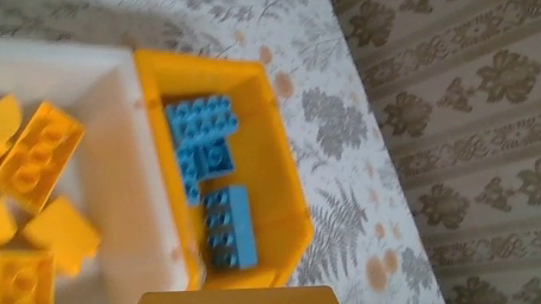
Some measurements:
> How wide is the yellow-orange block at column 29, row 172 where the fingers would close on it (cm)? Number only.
3.1
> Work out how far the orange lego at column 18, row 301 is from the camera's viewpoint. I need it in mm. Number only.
243
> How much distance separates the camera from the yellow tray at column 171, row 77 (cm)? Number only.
30.4
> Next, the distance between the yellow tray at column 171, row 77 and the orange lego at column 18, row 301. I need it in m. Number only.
0.160
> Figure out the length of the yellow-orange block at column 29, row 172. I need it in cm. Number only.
6.1
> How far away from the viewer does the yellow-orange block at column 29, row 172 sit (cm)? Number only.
26.9
